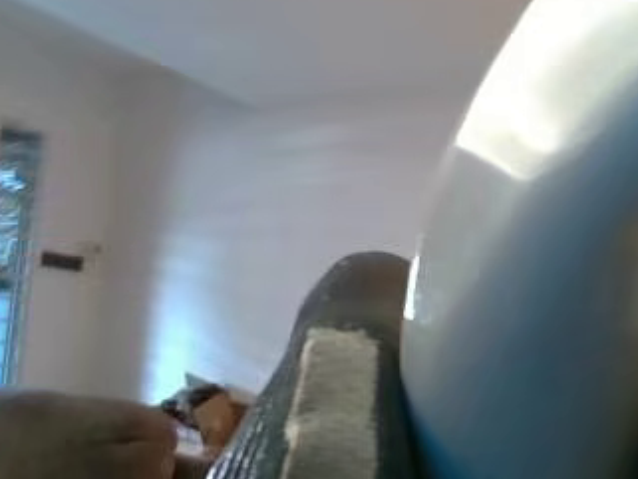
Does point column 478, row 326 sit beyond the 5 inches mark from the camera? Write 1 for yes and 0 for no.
0
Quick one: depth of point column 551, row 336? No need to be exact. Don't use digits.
Two inches
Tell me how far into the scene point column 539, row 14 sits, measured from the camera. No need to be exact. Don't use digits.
Three inches
